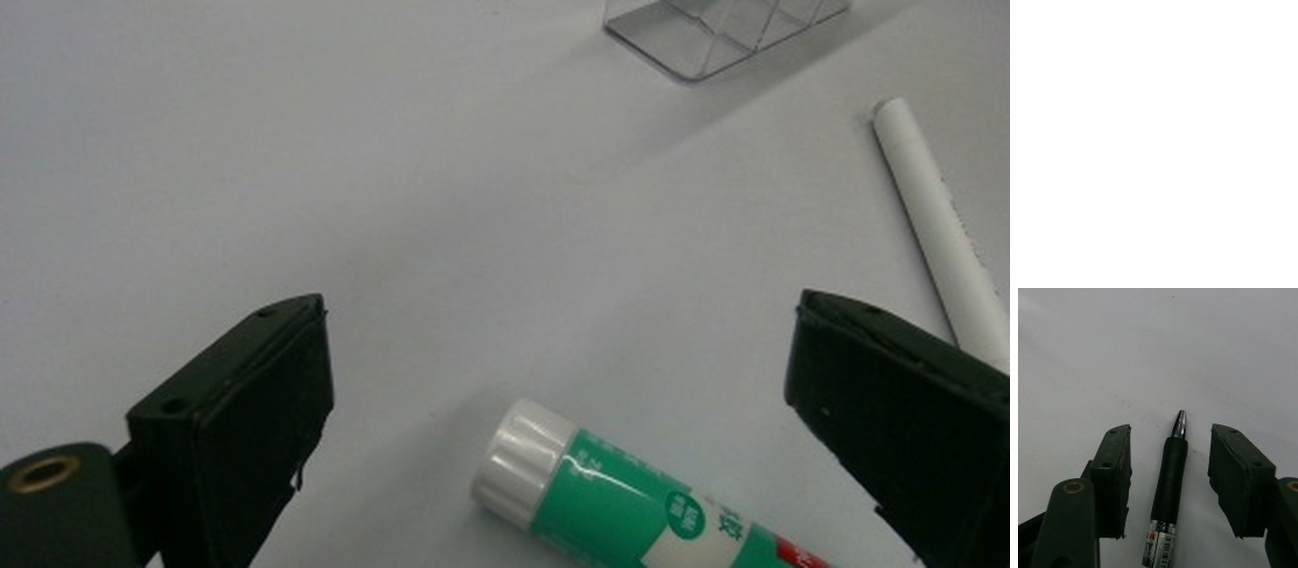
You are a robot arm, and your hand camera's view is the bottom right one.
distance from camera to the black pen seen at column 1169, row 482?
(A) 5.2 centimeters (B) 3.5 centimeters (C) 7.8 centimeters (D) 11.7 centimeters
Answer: D
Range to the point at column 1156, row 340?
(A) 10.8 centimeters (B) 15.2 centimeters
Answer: B
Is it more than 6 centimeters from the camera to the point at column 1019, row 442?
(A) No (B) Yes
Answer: B
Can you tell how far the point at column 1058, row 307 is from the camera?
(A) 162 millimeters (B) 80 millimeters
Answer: A
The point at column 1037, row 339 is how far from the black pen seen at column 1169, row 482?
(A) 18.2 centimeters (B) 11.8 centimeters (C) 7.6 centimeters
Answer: B
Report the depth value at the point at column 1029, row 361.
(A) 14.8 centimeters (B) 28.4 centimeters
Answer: A
